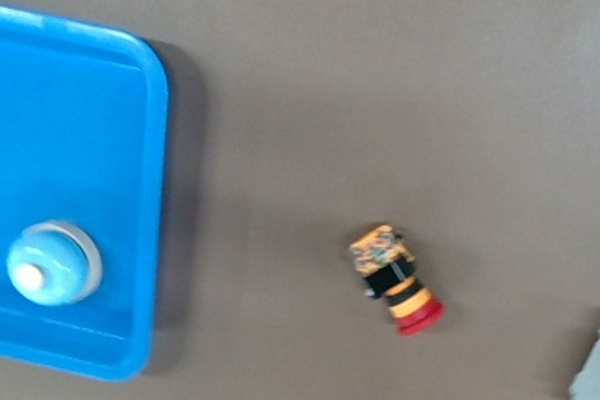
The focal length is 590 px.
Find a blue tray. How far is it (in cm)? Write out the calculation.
Position in the image: (29, 117)
Endpoints: (8, 355), (32, 13)
Size in the image = √((32 - 8)² + (355 - 13)²) = 343 px
Real size ≈ 26.2 cm
Distance from the camera = focal length × real size / size in the image = 590 × 26.2 / 343 = 45.1 cm
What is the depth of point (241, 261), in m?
0.454
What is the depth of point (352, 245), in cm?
41.4
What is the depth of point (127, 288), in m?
0.470
